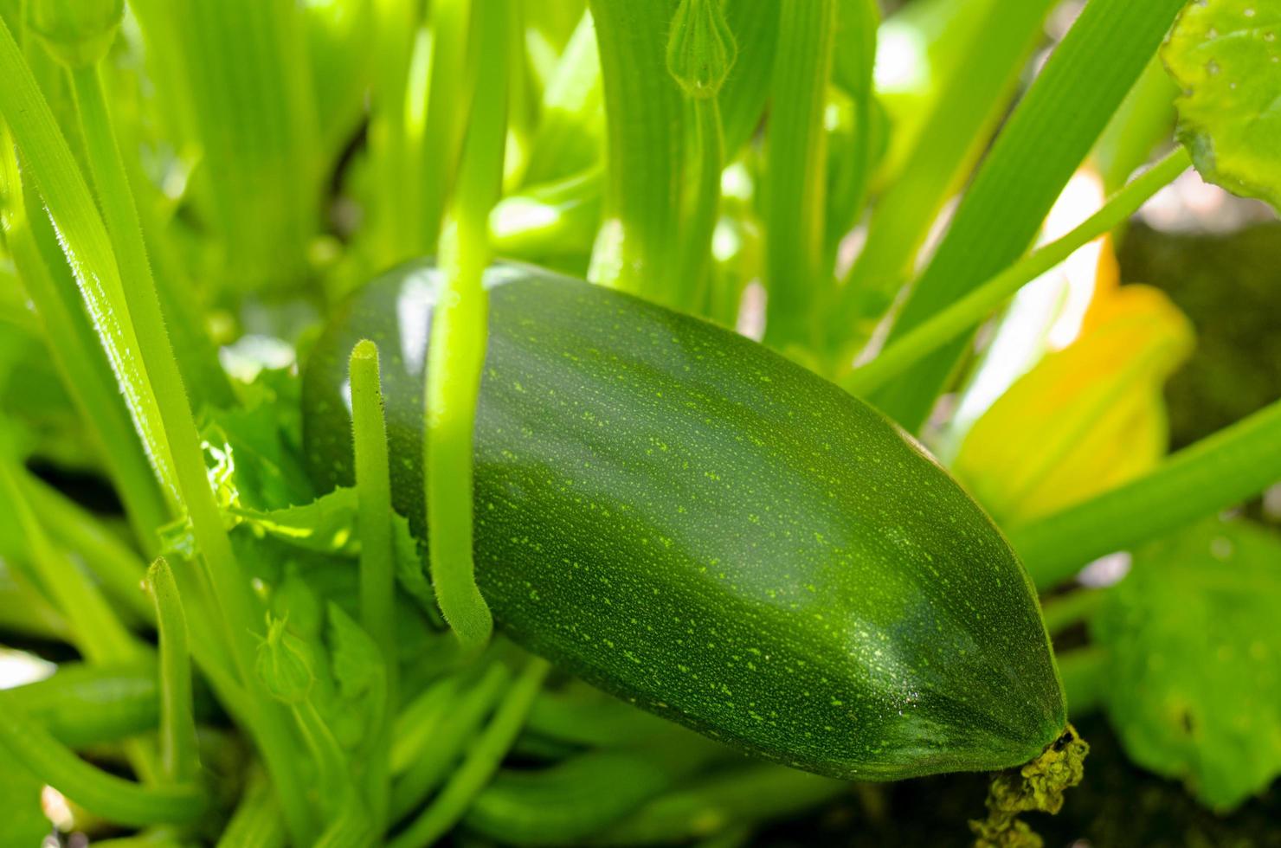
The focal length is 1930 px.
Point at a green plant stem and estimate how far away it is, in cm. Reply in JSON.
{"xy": [373, 551], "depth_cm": 51.6}
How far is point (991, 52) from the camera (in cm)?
64.8
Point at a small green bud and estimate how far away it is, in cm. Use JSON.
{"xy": [285, 664], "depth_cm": 49.0}
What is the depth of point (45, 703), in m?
0.563
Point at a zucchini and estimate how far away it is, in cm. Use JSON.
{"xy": [712, 533], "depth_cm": 49.0}
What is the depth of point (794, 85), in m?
0.542
